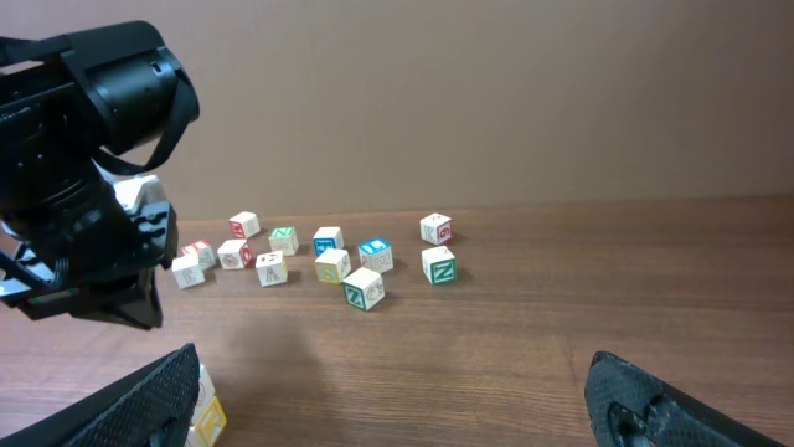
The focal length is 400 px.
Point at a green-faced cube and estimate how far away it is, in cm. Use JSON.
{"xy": [362, 284], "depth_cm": 41.3}
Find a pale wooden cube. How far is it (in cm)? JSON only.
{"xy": [437, 224], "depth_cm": 52.0}
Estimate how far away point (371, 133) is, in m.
0.607
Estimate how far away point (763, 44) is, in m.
0.483
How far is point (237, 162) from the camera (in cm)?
66.1
